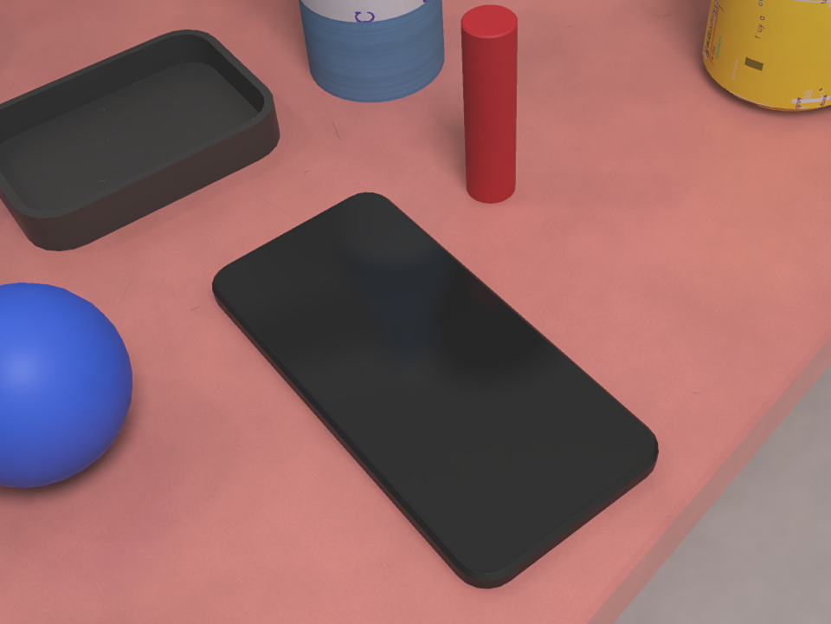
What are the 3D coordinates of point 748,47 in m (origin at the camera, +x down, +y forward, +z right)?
(-0.103, 0.423, 0.129)

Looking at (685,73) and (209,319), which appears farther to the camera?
(685,73)

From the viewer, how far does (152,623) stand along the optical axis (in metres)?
0.312

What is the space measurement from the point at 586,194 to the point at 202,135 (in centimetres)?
15.9

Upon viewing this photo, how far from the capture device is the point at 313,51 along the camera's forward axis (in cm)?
45.8

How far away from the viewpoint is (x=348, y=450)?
0.343m

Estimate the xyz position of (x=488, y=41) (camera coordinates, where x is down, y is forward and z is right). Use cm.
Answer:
(-9.0, 36.1, 2.4)

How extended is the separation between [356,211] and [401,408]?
0.093m

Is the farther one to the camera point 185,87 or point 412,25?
point 185,87

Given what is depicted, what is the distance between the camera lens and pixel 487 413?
343 mm

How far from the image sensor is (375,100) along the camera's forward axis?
0.461 m

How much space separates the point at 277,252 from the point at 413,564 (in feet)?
0.432

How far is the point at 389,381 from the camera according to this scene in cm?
35.4

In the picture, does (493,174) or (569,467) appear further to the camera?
(493,174)

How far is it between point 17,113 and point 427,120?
170 mm

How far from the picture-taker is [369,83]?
45.5 centimetres

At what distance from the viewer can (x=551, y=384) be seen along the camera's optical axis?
34.9 centimetres
